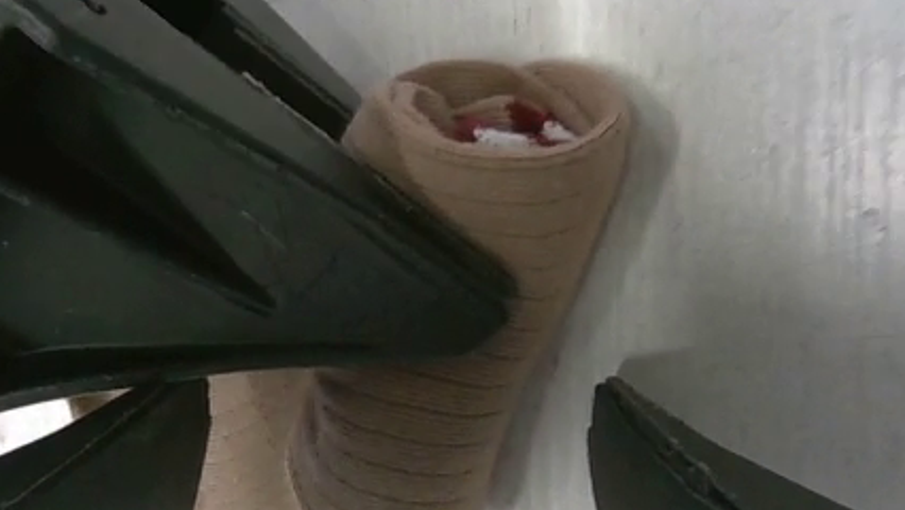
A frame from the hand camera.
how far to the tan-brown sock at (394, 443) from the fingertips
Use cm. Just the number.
1.1
